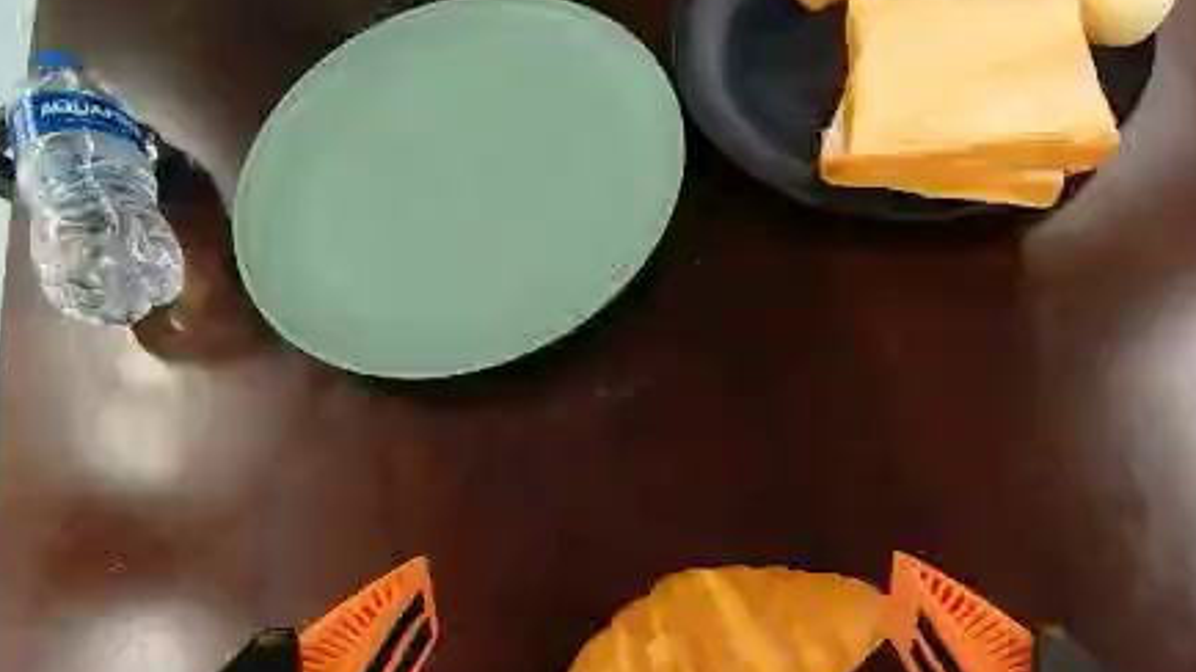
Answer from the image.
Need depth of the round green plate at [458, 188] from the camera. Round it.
Roughly 15 inches.
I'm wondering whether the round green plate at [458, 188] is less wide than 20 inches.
Yep.
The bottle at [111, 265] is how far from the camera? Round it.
Roughly 13 inches.
